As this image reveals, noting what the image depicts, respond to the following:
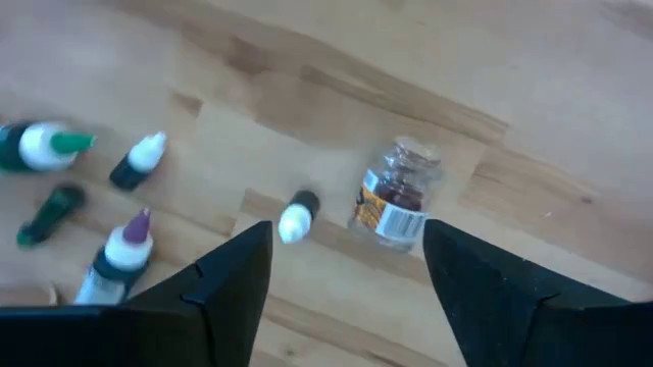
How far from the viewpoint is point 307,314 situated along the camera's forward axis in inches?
9.73

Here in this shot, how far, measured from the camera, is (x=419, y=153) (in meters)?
0.195

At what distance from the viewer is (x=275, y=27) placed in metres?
0.189

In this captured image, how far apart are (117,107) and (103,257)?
4.02 inches

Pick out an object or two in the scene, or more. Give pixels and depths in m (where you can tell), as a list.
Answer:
- small clear jar (395, 194)
- white-capped bottle (299, 216): 0.187 m

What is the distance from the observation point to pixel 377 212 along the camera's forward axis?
173 millimetres

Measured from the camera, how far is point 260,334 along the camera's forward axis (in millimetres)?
260

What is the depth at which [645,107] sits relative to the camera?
173 mm

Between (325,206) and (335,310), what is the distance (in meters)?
0.082

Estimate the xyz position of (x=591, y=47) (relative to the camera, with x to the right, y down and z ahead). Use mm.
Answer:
(137, -69, 168)

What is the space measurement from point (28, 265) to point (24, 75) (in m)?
0.159

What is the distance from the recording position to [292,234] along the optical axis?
0.599 ft

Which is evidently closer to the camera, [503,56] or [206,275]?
[206,275]

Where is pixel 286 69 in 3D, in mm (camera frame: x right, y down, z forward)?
(-23, -66, 195)

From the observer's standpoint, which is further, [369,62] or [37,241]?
[37,241]

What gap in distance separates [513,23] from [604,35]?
1.75 inches

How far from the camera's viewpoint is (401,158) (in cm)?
19.0

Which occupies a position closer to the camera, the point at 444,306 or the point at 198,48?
the point at 444,306
